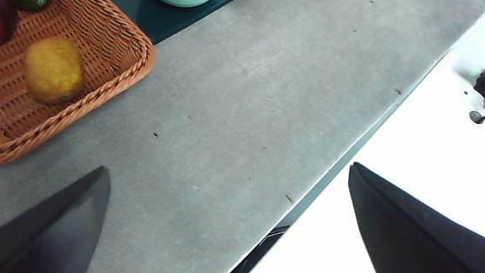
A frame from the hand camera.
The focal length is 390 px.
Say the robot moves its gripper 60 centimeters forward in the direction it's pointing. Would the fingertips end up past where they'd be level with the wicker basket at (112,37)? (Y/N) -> Y.
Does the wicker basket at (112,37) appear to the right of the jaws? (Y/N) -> N.
